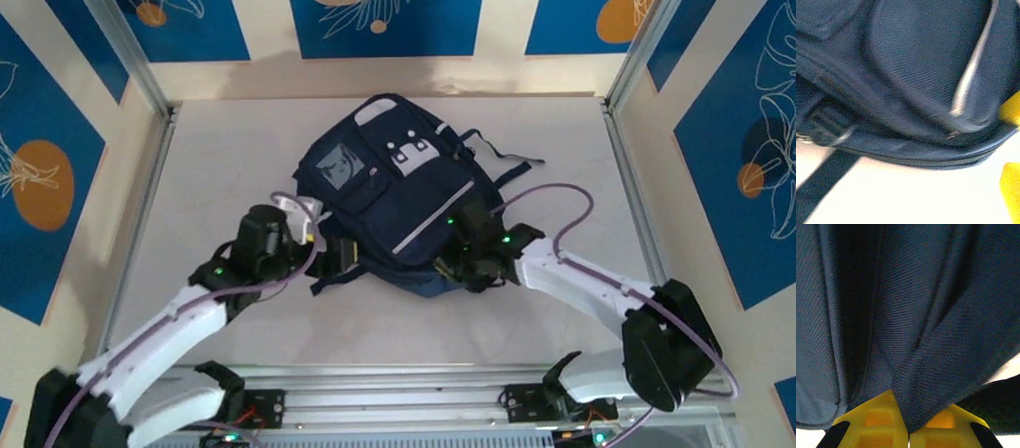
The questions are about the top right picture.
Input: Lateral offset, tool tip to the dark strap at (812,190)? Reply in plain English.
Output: Maybe 2.7 in left.
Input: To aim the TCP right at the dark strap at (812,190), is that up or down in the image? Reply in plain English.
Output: I'd say down.
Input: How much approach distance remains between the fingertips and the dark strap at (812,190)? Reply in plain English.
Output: Still 3.2 in.
